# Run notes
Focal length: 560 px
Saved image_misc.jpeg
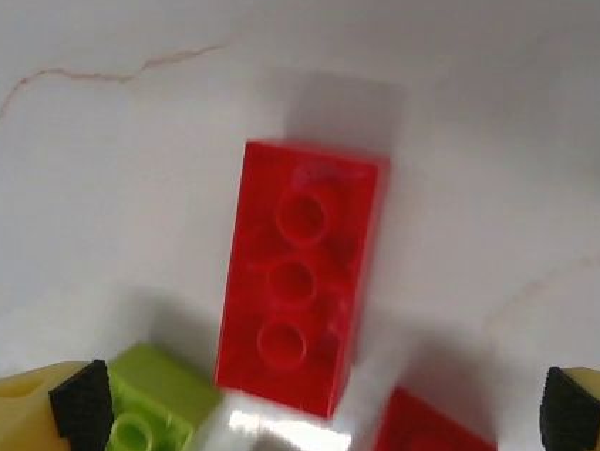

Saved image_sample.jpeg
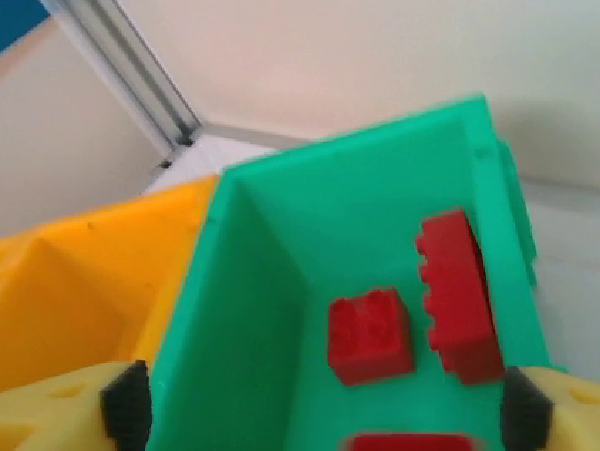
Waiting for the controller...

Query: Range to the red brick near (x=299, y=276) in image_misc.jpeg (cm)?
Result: 13.6 cm
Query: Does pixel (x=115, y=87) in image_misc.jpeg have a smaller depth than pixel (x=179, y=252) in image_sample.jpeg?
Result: yes
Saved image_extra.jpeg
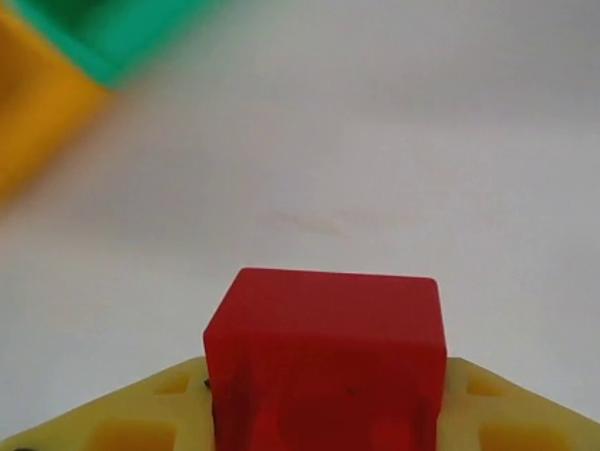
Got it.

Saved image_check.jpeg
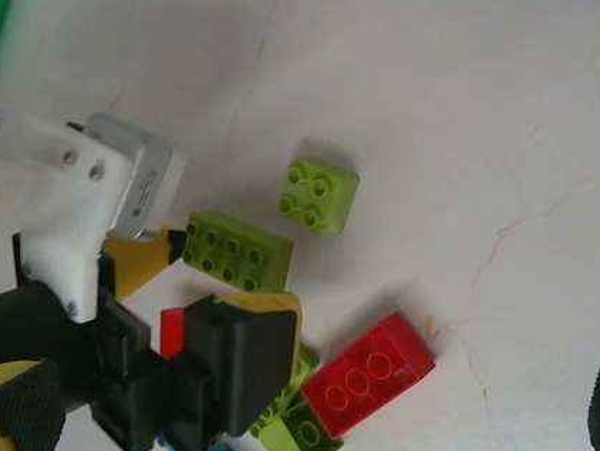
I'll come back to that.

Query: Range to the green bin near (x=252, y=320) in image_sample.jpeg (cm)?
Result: 23.2 cm
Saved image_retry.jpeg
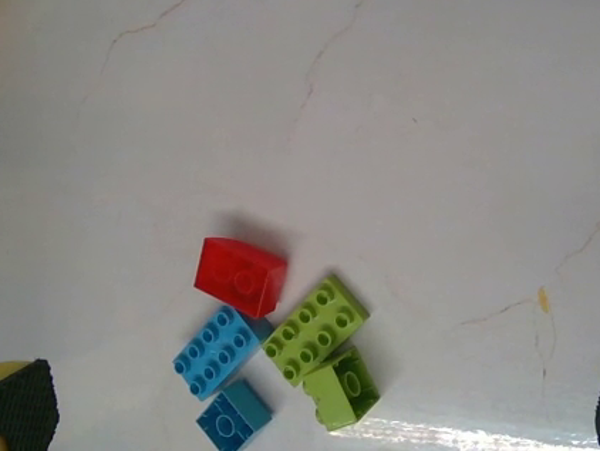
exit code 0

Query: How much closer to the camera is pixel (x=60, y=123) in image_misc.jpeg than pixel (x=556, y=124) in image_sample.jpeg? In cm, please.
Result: 8.5 cm
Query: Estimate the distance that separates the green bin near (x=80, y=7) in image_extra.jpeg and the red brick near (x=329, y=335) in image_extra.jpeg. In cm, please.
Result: 30.7 cm
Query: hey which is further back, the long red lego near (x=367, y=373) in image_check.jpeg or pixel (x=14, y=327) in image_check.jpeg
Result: the long red lego near (x=367, y=373) in image_check.jpeg
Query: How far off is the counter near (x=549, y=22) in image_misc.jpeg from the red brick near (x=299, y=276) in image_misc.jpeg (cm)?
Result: 8.3 cm
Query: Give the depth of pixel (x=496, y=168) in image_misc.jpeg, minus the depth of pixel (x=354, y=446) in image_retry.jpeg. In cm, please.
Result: -18.9 cm
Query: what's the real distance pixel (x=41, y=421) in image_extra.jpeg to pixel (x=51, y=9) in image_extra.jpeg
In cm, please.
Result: 26.9 cm
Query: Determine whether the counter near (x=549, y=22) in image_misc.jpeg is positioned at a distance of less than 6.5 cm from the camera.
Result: no
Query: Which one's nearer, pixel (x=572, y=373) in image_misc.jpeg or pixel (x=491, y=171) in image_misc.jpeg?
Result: pixel (x=572, y=373) in image_misc.jpeg
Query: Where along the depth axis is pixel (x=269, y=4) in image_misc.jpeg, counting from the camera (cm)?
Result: 14.4 cm
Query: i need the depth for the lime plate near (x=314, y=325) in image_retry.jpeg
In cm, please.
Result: 31.5 cm
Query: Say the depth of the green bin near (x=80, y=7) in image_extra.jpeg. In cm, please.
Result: 31.3 cm
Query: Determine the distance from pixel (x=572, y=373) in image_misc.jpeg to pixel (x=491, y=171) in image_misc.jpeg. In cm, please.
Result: 6.1 cm
